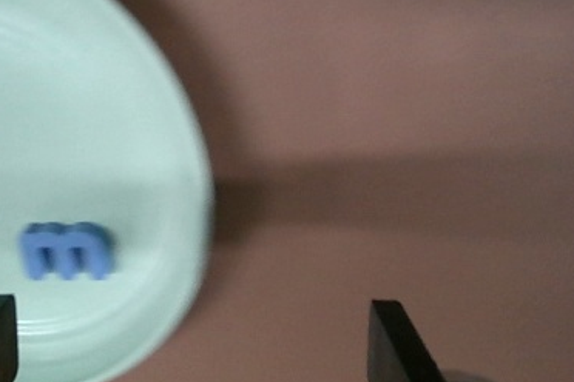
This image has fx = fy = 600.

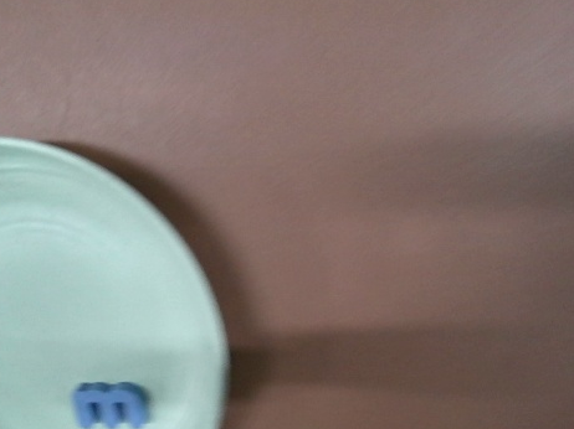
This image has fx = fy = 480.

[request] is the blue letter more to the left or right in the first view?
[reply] left
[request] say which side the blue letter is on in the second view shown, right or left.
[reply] left
